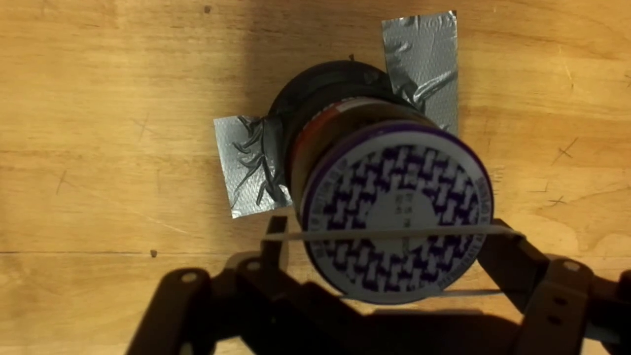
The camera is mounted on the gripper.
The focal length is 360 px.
For this image, determine the depth of pixel <240, 50>. Reply in plain English. Looks like 22.6 centimetres.
For this image, determine the depth of pixel <553, 273>. Reply in plain English. Looks like 11.1 centimetres.
For this image, determine the depth of pixel <398, 146>. Reply in plain English. Looks like 11.8 centimetres.
